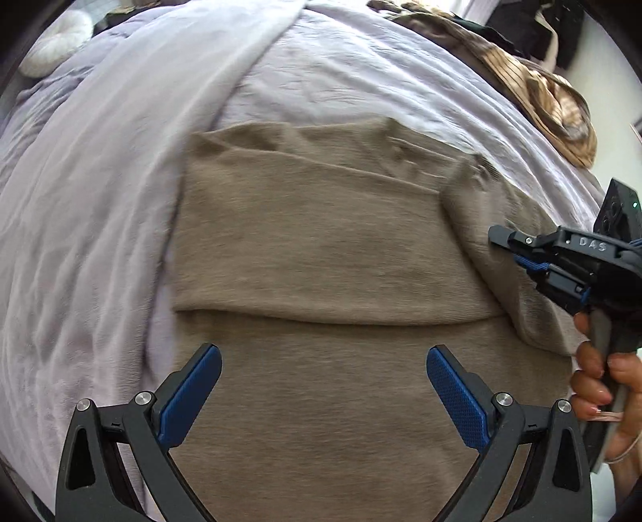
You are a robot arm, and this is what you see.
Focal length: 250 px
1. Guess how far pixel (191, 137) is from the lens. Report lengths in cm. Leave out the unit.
17.4
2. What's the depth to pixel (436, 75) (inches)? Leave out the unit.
10.8
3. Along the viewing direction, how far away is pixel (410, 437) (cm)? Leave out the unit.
13.6
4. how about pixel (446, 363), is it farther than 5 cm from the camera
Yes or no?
yes
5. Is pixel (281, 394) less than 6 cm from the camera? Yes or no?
no
